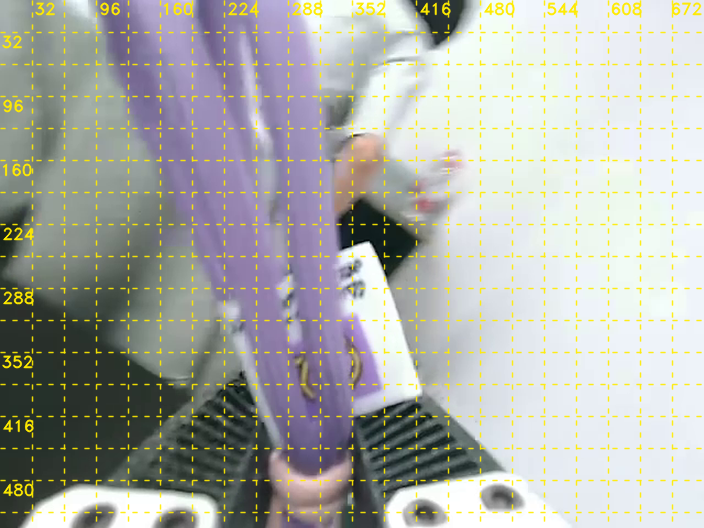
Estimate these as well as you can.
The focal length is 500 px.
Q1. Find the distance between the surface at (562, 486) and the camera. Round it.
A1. 76cm

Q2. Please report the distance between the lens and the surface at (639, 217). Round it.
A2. 92cm

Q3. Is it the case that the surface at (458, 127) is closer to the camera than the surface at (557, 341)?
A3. no

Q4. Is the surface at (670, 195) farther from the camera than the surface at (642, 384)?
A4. yes

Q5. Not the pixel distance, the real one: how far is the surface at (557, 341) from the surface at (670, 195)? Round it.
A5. 32cm

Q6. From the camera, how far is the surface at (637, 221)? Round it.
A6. 92cm

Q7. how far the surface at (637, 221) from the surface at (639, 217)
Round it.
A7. 1cm

